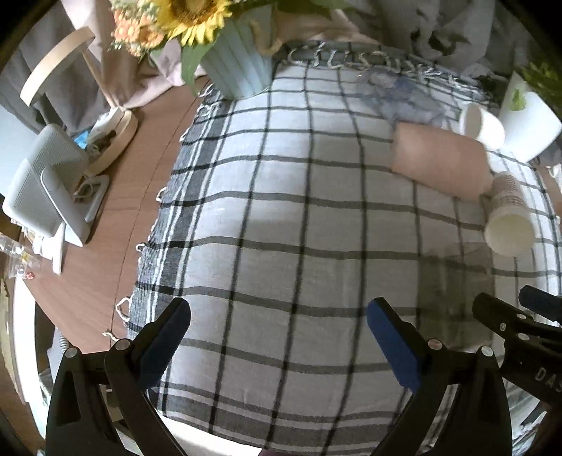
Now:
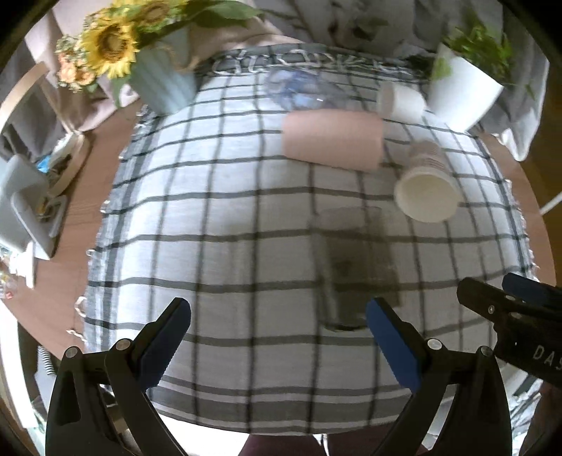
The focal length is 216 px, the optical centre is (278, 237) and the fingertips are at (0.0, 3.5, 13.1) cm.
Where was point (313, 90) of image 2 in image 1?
[418, 102]
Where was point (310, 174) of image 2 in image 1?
[414, 193]
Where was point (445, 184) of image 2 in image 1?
[529, 225]
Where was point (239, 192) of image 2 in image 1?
[342, 202]
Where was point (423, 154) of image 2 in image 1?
[509, 190]
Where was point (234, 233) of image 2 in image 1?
[339, 249]
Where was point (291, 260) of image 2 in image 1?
[398, 285]
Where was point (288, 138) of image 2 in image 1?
[403, 151]
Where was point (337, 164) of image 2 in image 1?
[440, 187]
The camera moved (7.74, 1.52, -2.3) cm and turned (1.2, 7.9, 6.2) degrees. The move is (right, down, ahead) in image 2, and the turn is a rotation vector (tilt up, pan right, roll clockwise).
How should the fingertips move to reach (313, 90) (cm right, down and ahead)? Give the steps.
Match in image 1: (418, 102)
Lens distortion: too large to triangulate
Estimated depth ~ 22.1 cm
Right of the camera ~ 4.4 cm
Down from the camera ~ -18.5 cm
Offset = (right, down, depth) - fingertips = (4.4, -18.5, 22.1) - (0.0, 3.5, 13.1) = (4.4, -22.0, 9.0) cm
Is that point where the fingertips would close? no
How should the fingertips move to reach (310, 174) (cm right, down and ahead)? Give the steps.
Match in image 1: (414, 193)
Lens distortion: too large to triangulate
Estimated depth ~ 24.5 cm
Right of the camera ~ 3.8 cm
Down from the camera ~ -7.4 cm
Offset = (right, down, depth) - fingertips = (3.8, -7.4, 24.5) - (0.0, 3.5, 13.1) = (3.8, -10.9, 11.4) cm
Is that point where the fingertips would close? no
